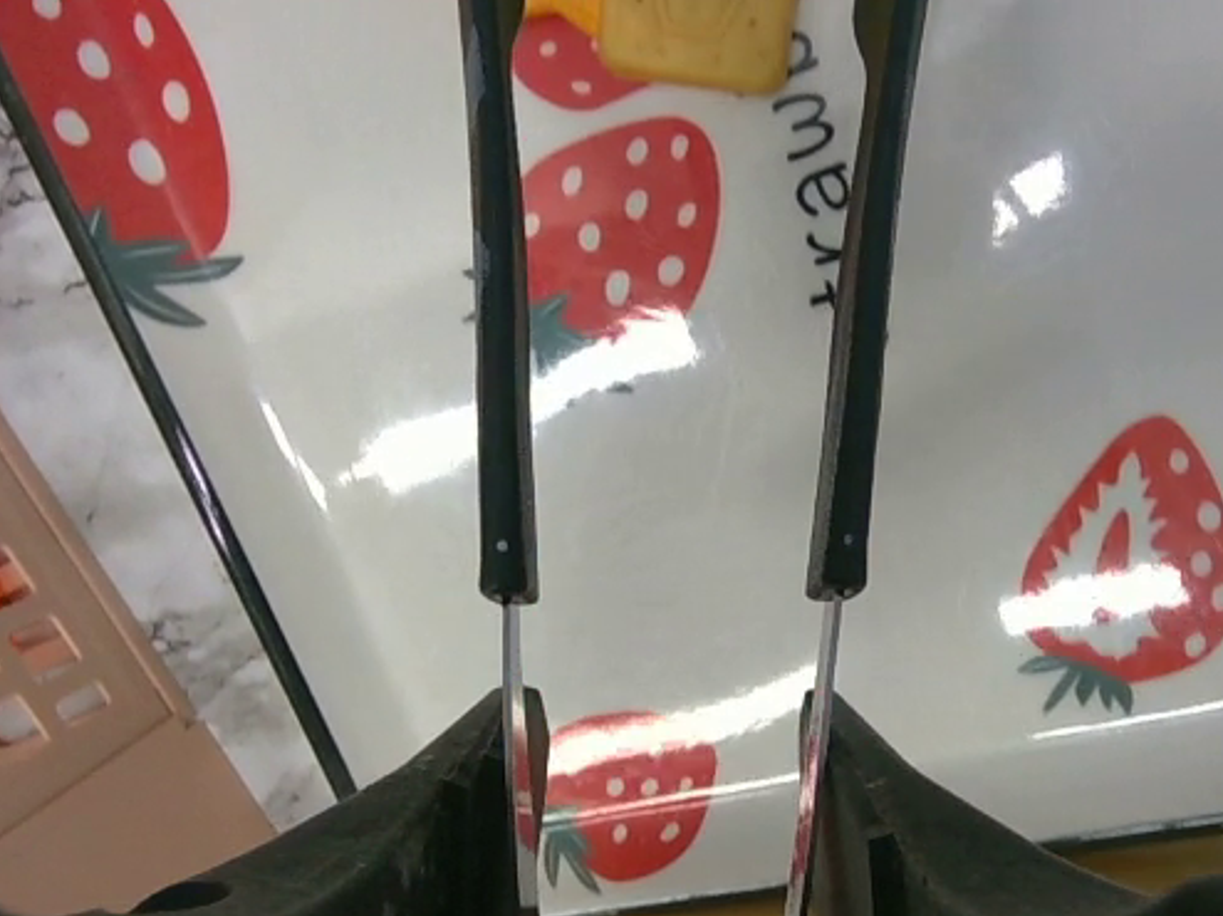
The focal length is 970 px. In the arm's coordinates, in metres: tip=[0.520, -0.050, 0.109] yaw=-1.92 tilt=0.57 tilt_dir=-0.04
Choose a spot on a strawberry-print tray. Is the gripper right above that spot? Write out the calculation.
Strawberry-print tray: pixel (1164, 600)
Going straight down, the gripper lands at: (759, 552)
Offset right in the picture ~ 0.091 m
Offset up in the picture ~ -0.006 m
Picture right, in the arm's axes = (cos(yaw), sin(yaw)) = (cos(-1.92), sin(-1.92)) = (-0.342, -0.940)
Picture up, in the arm's axes = (-sin(yaw), cos(yaw)) = (0.940, -0.342)
Move = offset right * picture right + offset up * picture up = 0.091 * (-0.342, -0.940) + (-0.006) * (0.940, -0.342) = (-0.037, -0.083) m
Goal = tip + move = (0.520, -0.050) + (-0.037, -0.083) = (0.483, -0.133) m
Length of the move = sqrt((-0.037)**2 + (-0.083)**2) = 0.091 m
Lined up (within 0.02 m)? 0.091 >= 0.02, so no
